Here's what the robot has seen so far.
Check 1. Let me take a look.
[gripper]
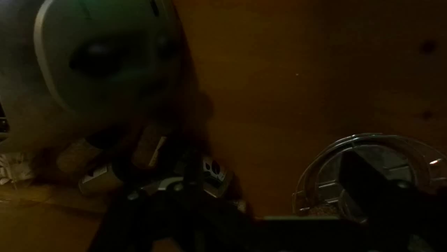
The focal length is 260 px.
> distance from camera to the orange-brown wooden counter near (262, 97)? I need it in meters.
0.318 m
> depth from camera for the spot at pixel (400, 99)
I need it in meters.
0.292 m
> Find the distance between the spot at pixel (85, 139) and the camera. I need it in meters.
0.336 m
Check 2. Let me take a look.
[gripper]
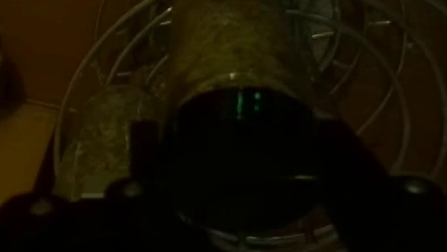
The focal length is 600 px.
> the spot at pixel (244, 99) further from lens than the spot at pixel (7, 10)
no
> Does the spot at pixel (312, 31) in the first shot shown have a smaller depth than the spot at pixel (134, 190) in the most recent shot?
no
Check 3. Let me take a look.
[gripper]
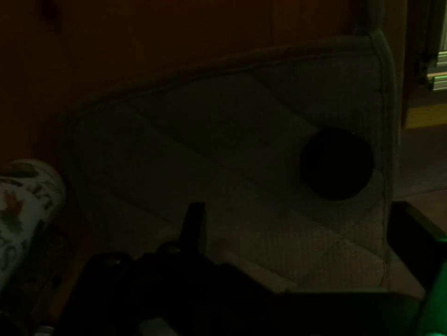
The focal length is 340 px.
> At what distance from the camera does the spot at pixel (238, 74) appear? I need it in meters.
0.199 m
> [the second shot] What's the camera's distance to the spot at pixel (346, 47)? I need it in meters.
0.404 m
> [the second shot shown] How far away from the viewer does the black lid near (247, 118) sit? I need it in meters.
0.164 m
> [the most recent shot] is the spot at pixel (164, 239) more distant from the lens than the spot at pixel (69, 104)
yes
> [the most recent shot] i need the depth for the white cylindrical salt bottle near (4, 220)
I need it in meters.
0.164 m
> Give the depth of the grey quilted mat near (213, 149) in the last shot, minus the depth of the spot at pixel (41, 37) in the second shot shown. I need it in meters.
-0.174 m
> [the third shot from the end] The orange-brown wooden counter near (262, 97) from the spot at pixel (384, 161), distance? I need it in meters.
0.171 m
